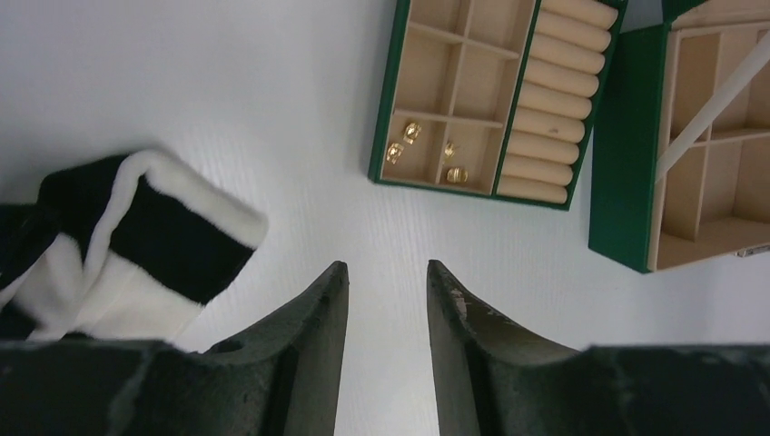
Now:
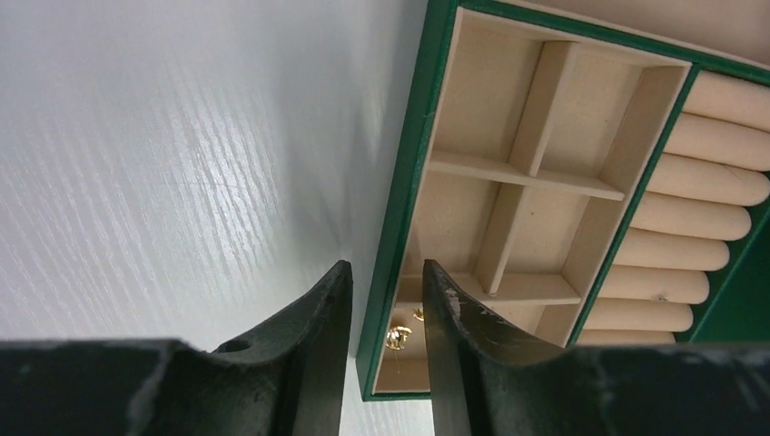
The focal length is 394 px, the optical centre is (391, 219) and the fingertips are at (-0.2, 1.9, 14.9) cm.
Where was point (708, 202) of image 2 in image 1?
[569, 68]
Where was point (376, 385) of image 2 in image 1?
[382, 173]
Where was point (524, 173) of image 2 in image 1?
[461, 33]
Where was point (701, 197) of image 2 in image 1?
[564, 64]
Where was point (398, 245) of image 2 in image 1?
[390, 90]
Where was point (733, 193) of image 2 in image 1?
[581, 62]
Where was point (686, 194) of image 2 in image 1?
[555, 61]
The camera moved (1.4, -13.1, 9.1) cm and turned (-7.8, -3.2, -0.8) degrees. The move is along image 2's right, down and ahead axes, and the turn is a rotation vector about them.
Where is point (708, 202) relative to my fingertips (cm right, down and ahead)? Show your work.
Same point in image 1: (569, 68)
Lens distortion: small
Without the rotation = (569, 68) rotated by (7.8, 3.2, 0.8) degrees = (612, 0)
Disparity in y = 0 - 202 = -202 px
Pixels from centre = 0 - 219 = -219 px
Depth = (focal length * move down - pixels from centre * move ahead) / disparity = (394 * (-13.1) - (-219) * 9.1) / (-202) = (-5161.4 - (-1992.9)) / (-202) = -3168.5 / (-202) = 15.7 cm
Right of the camera ≈ 12.8 cm
Down from the camera ≈ -0.7 cm
From the fingertips = (right, down, depth) - fingertips = (12.8, -0.7, 15.7) - (-0.2, 1.9, 14.9) = (13.0, -2.6, 0.8) cm
Between the fingers? no
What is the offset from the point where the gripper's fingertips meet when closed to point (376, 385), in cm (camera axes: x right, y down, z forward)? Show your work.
Same point in image 1: (382, 173)
Lens distortion: small
Without the rotation = (382, 173) rotated by (7.8, 3.2, 0.8) degrees = (405, 117)
Disparity in y = 117 - 385 = -268 px
Pixels from centre = 117 - 219 = -102 px
Depth = (focal length * move down - pixels from centre * move ahead) / disparity = (394 * (-13.1) - (-102) * 9.1) / (-268) = (-5161.4 - (-928.2)) / (-268) = -4233.2 / (-268) = 15.8 cm
Right of the camera = (x - centre x) * depth / focal length = (376 - 391) * 15.8 / 394 = -0.6 cm
Down from the camera = (y - centre y) * depth / focal length = (385 - 219) * 15.8 / 394 = 6.7 cm
From the fingertips = (right, down, depth) - fingertips = (-0.6, 6.7, 15.8) - (-0.2, 1.9, 14.9) = (-0.4, 4.8, 0.9) cm
Between the fingers? no
